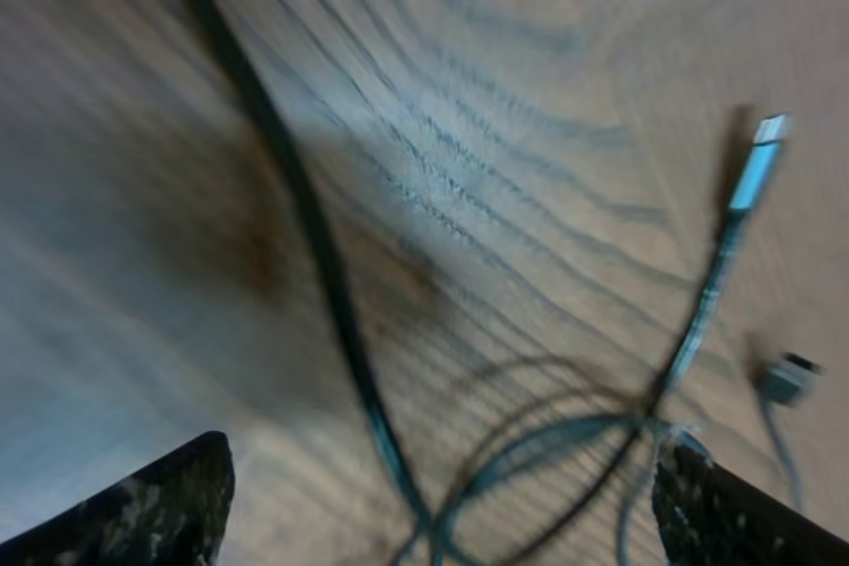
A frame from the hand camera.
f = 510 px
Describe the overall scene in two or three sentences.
Dark cables lie looped and crossing on a wood-grained surface, with connector ends on the right side. Two dark, speckled gripper fingers reach in from the lower left and lower right corners. The image is somewhat blurry, with a bluish sheen on parts of the surface.
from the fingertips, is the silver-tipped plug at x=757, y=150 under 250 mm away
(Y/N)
Y
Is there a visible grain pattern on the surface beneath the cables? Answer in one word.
Yes
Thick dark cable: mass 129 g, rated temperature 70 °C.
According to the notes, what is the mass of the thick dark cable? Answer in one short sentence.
The thick dark cable has a mass of 129 g.
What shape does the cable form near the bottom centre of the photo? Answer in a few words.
A rounded loop
